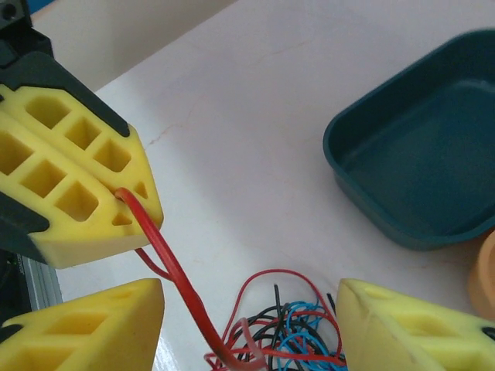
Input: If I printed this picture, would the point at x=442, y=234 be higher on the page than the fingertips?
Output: Yes.
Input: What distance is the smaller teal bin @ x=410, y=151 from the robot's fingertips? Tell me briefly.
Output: The gap is 31.7 cm.
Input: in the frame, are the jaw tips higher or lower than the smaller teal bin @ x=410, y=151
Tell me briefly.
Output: In the frame, the jaw tips appear lower than the smaller teal bin @ x=410, y=151.
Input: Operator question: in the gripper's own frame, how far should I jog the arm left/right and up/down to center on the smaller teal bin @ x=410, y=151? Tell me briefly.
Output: Go 18.2 cm right and 4.7 cm down.
